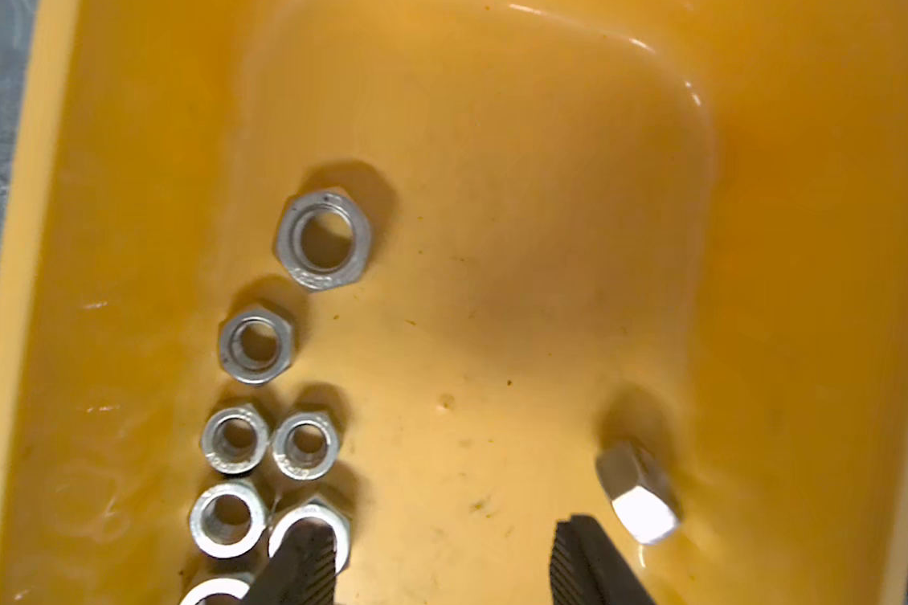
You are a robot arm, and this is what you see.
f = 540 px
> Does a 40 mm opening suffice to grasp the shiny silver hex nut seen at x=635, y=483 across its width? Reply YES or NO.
YES
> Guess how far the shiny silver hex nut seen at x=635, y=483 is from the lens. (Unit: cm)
Approximately 14.7 cm.
